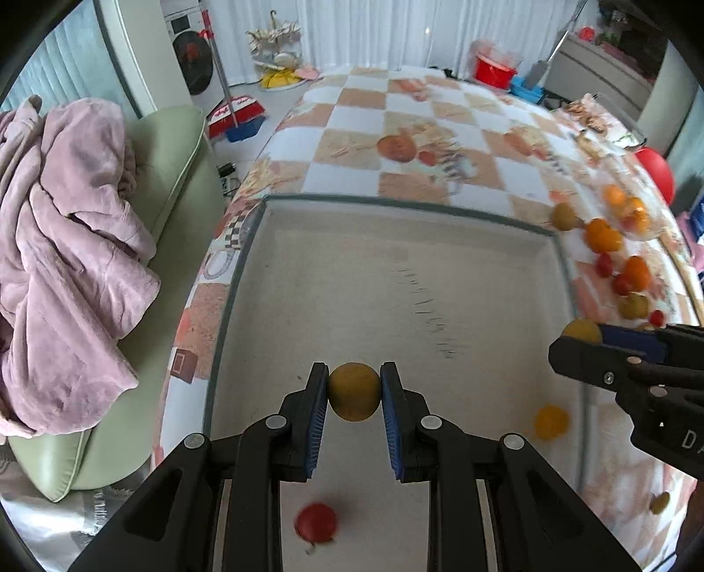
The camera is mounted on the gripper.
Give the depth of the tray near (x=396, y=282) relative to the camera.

Roughly 17.3 centimeters.

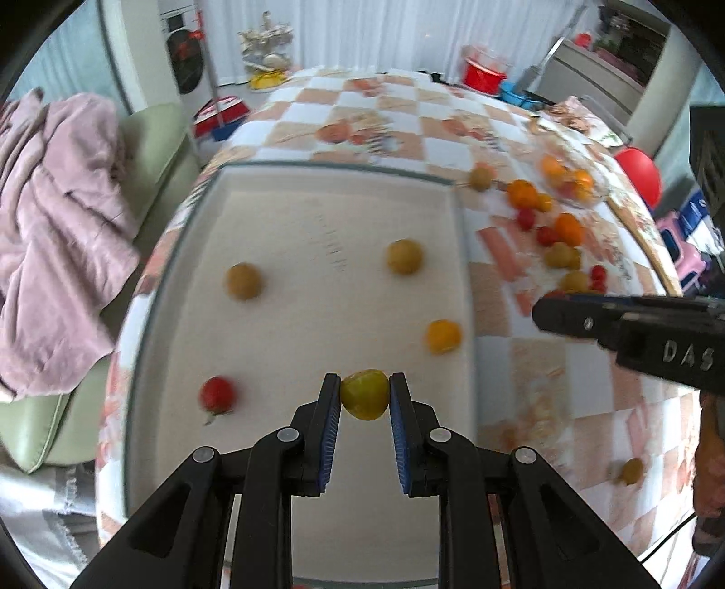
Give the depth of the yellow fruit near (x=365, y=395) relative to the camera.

Roughly 11.0 centimeters.

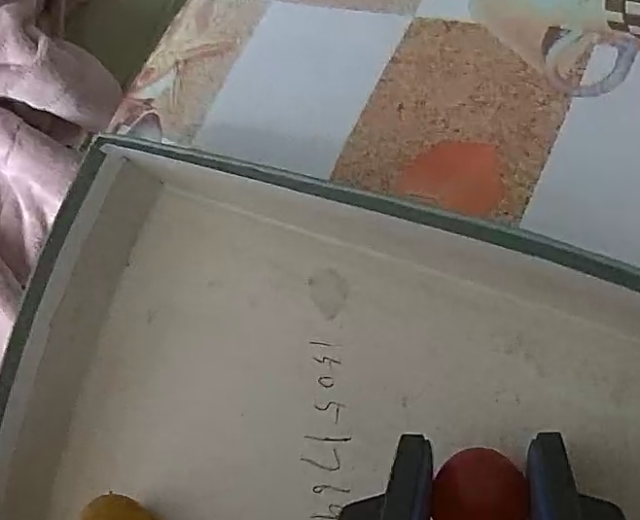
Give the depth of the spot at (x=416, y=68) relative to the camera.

Roughly 17.8 centimeters.

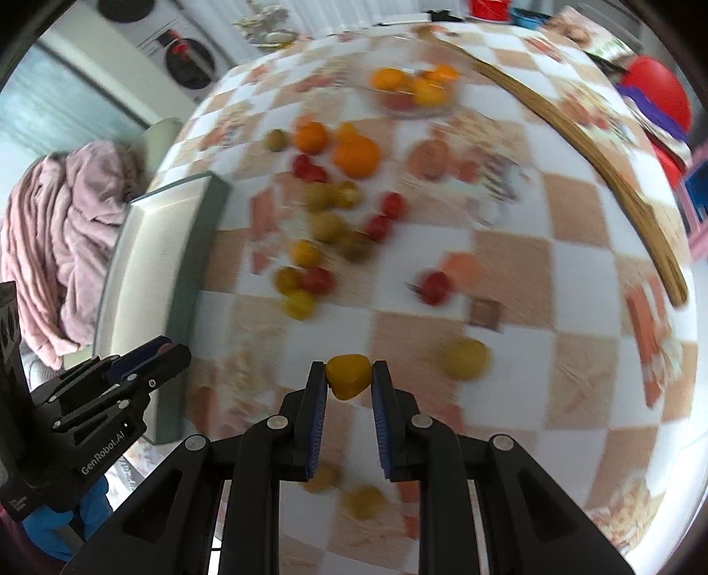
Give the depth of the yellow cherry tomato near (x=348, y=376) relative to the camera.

Roughly 10.7 centimeters.

